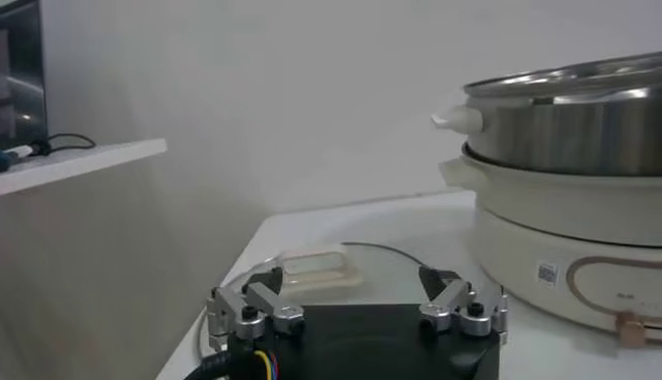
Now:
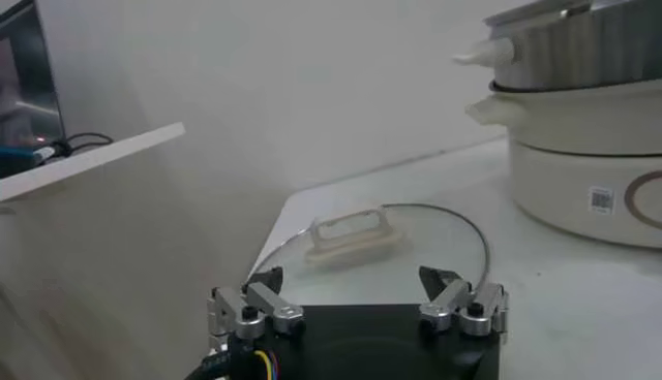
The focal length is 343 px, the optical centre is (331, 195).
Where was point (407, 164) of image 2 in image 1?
[383, 203]
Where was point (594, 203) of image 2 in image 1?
[540, 276]
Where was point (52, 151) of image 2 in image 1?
[30, 150]
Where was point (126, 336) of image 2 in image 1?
[78, 339]
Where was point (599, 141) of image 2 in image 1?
[549, 220]
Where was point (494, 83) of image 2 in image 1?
[467, 144]
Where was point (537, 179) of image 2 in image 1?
[495, 243]
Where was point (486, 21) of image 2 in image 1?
[464, 88]
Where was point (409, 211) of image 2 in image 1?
[376, 252]
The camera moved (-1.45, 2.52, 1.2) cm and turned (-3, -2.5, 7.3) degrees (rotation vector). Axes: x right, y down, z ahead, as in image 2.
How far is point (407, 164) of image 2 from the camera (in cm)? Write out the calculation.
Same point in image 1: (383, 203)
Lens distortion: small
Corrected for the turn = (383, 203) rotated by (3, 2.5, -7.3) degrees = (398, 177)
Disparity in y = 177 - 164 = 13 px
Pixels from centre = 177 - 195 = -18 px
Depth = (focal length * move down - pixels from centre * move ahead) / disparity = (343 * 2.52 - (-18) * 1.2) / 13 = (864.36 - (-21.6)) / 13 = 885.96 / 13 = 68.2 cm
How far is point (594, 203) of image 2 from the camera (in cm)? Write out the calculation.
Same point in image 1: (540, 276)
Lens distortion: small
Corrected for the turn = (540, 276) rotated by (3, 2.5, -7.3) degrees = (567, 231)
Disparity in y = 231 - 203 = 28 px
Pixels from centre = 231 - 195 = 36 px
Depth = (focal length * move down - pixels from centre * move ahead) / disparity = (343 * 2.52 - 36 * 1.2) / 28 = (864.36 - 43.2) / 28 = 821.16 / 28 = 29.3 cm
